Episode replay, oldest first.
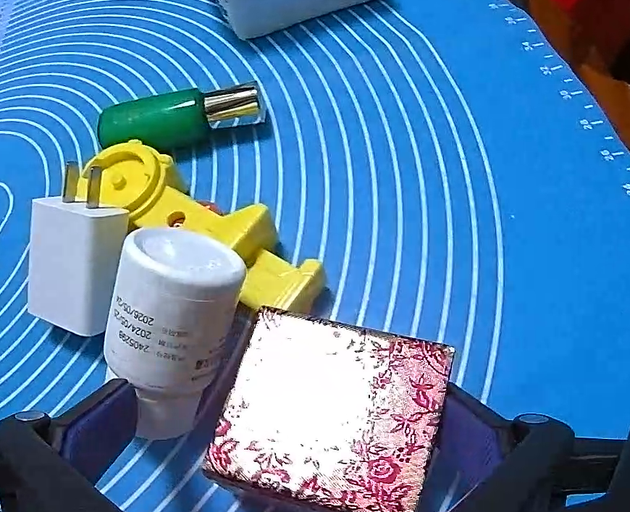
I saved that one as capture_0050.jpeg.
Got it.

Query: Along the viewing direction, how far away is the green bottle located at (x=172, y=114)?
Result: Around 23.1 cm
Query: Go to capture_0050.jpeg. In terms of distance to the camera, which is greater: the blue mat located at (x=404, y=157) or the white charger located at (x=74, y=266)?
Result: The blue mat
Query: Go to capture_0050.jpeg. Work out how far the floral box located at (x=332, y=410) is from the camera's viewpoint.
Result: Around 14.2 cm
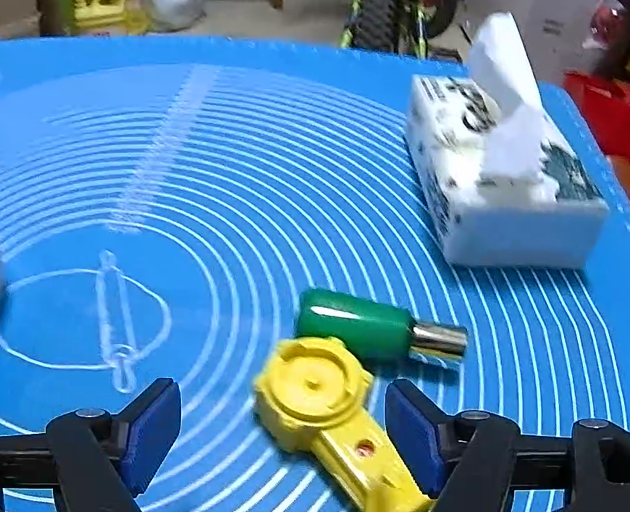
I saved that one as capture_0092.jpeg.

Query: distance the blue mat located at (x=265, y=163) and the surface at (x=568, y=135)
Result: Around 26.1 cm
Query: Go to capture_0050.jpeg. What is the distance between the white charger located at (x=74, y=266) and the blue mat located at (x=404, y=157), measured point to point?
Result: Around 14.2 cm
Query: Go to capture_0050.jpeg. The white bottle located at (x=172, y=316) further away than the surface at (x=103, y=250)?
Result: No
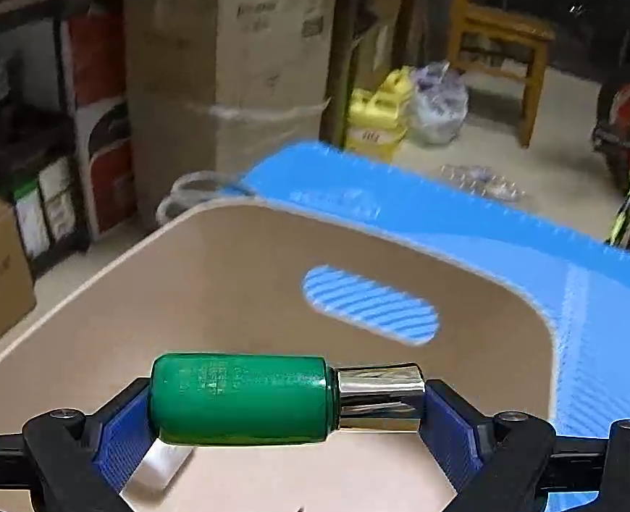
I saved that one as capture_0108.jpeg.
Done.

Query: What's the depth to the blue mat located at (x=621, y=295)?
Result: Around 46.2 cm
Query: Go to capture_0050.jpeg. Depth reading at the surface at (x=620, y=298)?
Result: Around 18.6 cm
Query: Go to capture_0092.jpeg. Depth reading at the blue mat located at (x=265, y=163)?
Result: Around 35.2 cm
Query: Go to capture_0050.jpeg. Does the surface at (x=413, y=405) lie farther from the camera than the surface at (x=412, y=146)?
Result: No
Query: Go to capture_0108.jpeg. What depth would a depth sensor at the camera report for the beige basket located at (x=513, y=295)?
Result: Around 25.8 cm
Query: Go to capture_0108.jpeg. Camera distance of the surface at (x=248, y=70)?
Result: Around 97.3 cm
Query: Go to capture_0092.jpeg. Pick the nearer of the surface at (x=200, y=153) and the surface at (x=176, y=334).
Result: The surface at (x=176, y=334)
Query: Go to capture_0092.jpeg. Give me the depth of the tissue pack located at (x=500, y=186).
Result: Around 26.7 cm
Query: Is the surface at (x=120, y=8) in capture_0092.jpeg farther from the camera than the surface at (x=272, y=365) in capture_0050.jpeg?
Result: Yes
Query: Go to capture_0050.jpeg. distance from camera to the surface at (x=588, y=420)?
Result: Around 16.5 cm
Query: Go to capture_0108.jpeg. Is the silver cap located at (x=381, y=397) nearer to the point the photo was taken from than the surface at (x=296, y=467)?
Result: Yes
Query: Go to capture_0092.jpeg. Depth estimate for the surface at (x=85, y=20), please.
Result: Around 126.1 cm
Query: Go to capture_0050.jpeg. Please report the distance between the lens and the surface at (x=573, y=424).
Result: Around 16.5 cm
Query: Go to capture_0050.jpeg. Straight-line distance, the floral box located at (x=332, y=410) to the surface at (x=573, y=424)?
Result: Around 8.9 cm
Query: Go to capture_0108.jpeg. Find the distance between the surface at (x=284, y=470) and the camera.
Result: Around 29.6 cm
